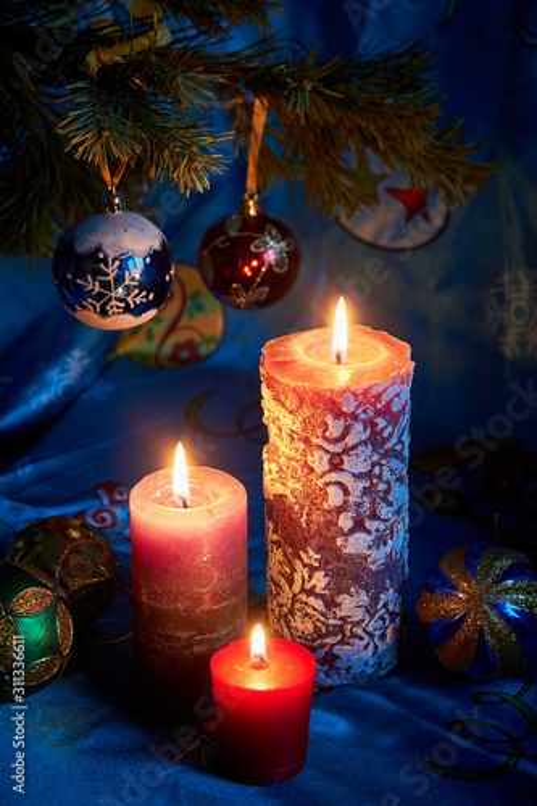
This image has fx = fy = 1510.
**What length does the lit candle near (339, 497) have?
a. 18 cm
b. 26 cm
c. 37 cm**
a.

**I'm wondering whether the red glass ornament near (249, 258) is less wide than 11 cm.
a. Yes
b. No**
a.

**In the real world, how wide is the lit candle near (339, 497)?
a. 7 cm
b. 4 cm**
a.

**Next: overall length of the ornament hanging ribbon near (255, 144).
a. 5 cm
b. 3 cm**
a.

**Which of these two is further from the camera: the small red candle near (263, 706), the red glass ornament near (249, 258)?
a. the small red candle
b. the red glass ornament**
b.

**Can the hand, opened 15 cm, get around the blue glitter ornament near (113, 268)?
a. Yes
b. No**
a.

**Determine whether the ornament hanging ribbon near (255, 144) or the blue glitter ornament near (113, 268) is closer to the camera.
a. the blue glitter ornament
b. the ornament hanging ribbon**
a.

